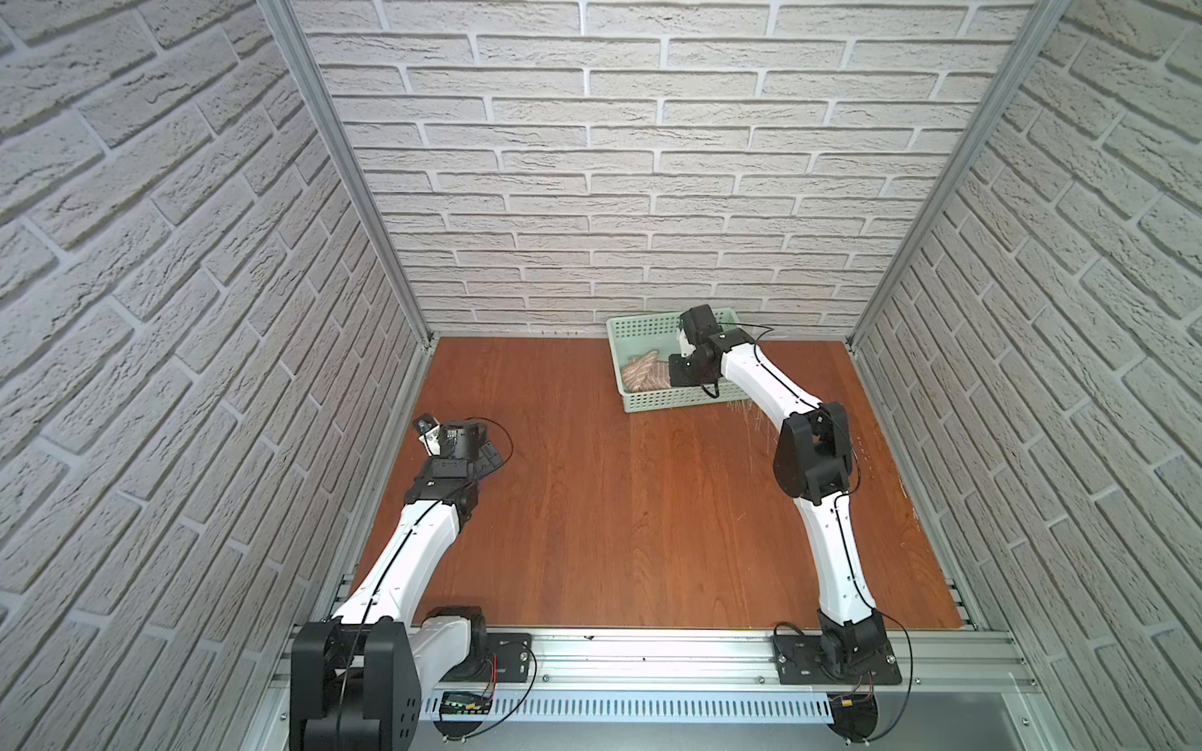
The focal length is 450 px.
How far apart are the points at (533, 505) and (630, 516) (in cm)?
20.0
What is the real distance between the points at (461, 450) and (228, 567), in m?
0.36
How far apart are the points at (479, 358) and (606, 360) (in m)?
0.35
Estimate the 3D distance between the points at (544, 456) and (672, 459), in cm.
28.2
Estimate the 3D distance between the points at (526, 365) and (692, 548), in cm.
60.4
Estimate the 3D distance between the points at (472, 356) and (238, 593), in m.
0.67
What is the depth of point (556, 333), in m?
1.27
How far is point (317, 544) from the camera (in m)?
0.84
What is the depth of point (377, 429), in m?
1.05
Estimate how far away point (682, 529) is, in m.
0.90
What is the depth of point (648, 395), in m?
1.03
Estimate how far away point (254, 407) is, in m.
0.68
